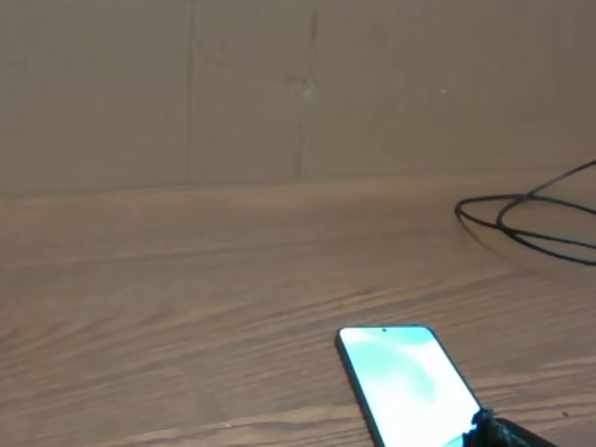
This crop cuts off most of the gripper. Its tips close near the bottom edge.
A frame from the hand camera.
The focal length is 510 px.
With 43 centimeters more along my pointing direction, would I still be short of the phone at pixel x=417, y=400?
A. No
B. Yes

A

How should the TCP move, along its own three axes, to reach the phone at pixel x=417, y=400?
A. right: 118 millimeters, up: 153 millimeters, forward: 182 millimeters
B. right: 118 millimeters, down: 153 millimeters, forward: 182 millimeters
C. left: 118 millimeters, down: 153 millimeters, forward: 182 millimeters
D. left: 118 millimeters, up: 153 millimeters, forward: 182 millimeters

B

